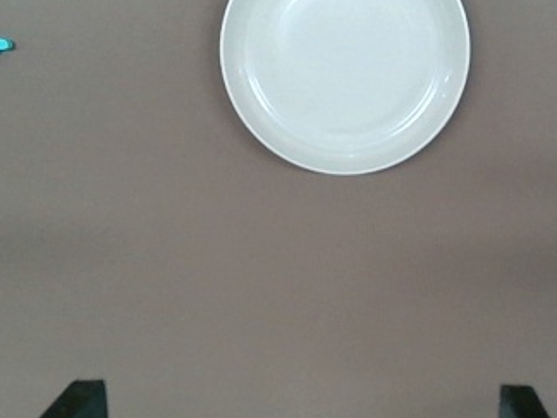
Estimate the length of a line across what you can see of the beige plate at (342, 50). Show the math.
True size ≈ 19.8 cm
Edges: (220, 49), (470, 49)
Size in the image = 470 − 220 = 250 px
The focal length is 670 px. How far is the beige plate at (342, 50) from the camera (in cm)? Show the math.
Depth = focal length × true size / size in the image = 670 × 19.8 / 250 = 53.1 cm
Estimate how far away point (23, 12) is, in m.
0.54
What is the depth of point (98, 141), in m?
0.56
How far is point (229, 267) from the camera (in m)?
0.59
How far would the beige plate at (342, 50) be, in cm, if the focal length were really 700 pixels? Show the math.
Depth = focal length × true size / size in the image = 700 × 19.8 / 250 = 55.4 cm
